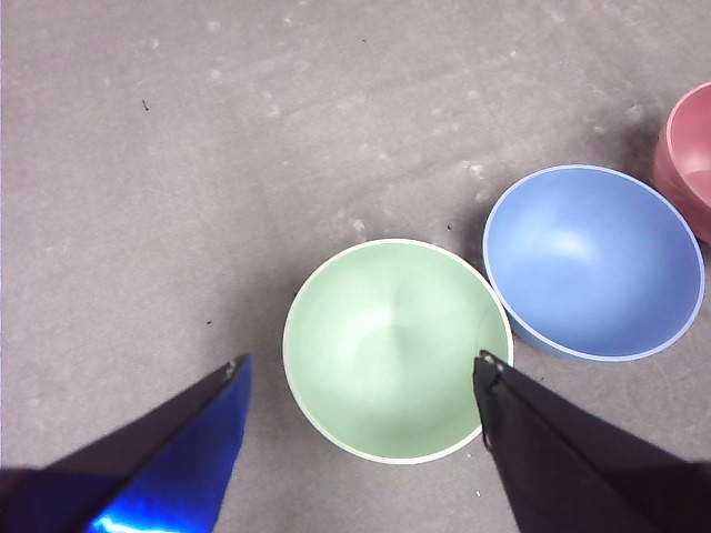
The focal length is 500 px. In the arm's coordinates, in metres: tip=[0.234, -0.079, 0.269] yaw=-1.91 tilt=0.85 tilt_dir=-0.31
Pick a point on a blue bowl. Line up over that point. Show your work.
Blue bowl: at (593, 261)
Spot straight below the gripper: (379, 463)
Error right in the picture ≈ 0.180 m
Error up in the picture ≈ 0.161 m
Picture right, in the arm's axes = (cos(yaw), sin(yaw)) = (cos(-1.91), sin(-1.91)) = (-0.333, -0.943)
Picture up, in the arm's axes = (-sin(yaw), cos(yaw)) = (0.943, -0.333)
Move = error right * picture right + error up * picture up = 0.180 * (-0.333, -0.943) + 0.161 * (0.943, -0.333) = (0.092, -0.223) m
Goal = tip + move = (0.234, -0.079) + (0.092, -0.223) = (0.326, -0.302) m
Distance to move = sqrt(0.092^2 + (-0.223)^2) = 0.241 m
Lined up before the move (within 0.02 m)? 0.241 >= 0.02, so no
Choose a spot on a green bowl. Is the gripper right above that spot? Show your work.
Green bowl: at (391, 321)
Spot straight below the gripper: (379, 463)
Error right in the picture ≈ 0.012 m
Error up in the picture ≈ 0.114 m
Picture right, in the arm's axes = (cos(yaw), sin(yaw)) = (cos(-1.91), sin(-1.91)) = (-0.333, -0.943)
Picture up, in the arm's axes = (-sin(yaw), cos(yaw)) = (0.943, -0.333)
Move = error right * picture right + error up * picture up = 0.012 * (-0.333, -0.943) + 0.114 * (0.943, -0.333) = (0.104, -0.049) m
Goal = tip + move = (0.234, -0.079) + (0.104, -0.049) = (0.338, -0.128) m
Distance to move = sqrt(0.104^2 + (-0.049)^2) = 0.115 m
Lined up (within 0.02 m)? 0.115 >= 0.02, so no
